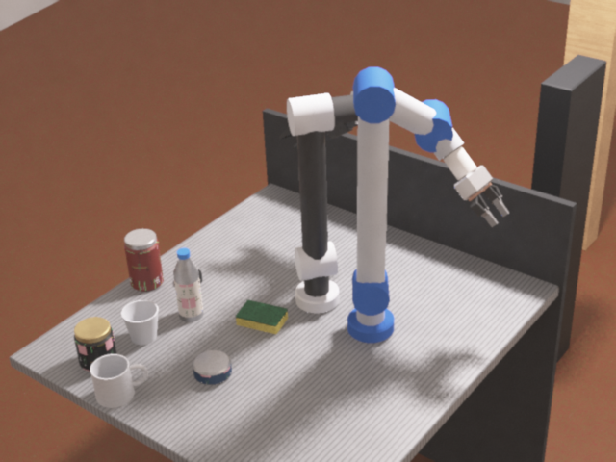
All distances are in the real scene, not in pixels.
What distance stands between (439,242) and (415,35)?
138.30 inches

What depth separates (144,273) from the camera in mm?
2455

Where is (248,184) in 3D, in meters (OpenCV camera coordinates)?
(-0.267, -0.210, 4.503)

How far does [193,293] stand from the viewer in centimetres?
233.8

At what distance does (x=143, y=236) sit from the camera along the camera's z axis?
2447 millimetres

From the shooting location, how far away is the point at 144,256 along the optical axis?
2.429m

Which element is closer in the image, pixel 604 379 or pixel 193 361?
pixel 193 361

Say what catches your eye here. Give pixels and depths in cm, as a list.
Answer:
- sponge (262, 317): 233.7 cm
- mug (115, 380): 210.1 cm

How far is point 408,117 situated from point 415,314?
21.05 inches

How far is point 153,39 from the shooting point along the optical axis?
19.706 feet

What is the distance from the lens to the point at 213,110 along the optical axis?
16.931 ft

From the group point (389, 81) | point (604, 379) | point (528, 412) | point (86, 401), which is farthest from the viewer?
point (604, 379)

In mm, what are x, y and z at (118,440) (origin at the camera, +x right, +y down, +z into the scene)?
(-600, 664, 3169)

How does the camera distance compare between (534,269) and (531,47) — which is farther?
(531,47)

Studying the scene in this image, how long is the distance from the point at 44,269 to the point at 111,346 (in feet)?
6.139

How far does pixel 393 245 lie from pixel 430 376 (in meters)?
0.521

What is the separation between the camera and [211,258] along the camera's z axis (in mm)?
2603

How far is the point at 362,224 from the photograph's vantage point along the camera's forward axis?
214.6 centimetres
